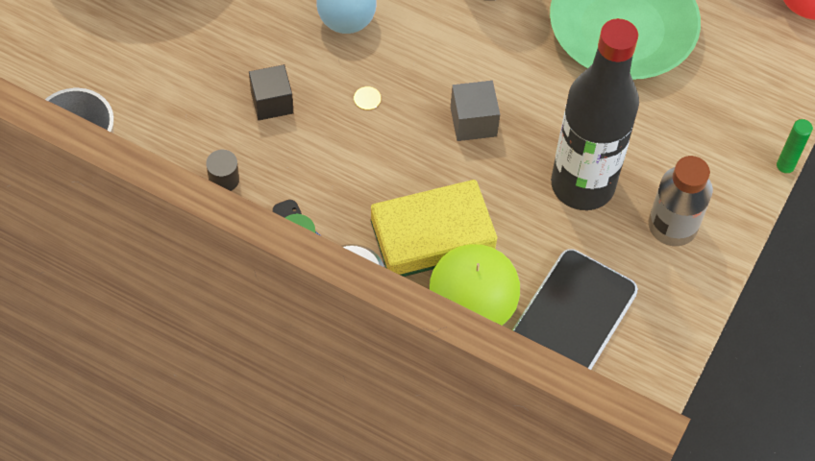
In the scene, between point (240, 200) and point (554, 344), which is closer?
point (240, 200)

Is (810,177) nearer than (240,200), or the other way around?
(240,200)

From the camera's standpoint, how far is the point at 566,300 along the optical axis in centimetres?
139.1

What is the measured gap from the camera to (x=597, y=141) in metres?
1.341

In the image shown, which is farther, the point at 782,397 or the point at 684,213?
the point at 782,397

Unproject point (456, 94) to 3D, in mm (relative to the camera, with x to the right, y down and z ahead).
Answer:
(44, -124, 1456)

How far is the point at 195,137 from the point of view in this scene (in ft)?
4.825

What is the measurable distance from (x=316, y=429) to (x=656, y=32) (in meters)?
0.736

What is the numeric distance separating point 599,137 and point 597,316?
160 mm

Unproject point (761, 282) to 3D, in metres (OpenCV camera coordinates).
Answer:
(0.523, 0.077, 2.353)

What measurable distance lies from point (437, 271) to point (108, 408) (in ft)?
1.105

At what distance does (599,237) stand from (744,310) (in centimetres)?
96.1

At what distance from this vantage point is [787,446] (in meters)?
2.231

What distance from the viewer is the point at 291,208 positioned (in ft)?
4.704

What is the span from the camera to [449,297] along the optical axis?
4.371 feet

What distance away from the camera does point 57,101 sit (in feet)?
4.573

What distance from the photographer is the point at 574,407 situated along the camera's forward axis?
0.732m
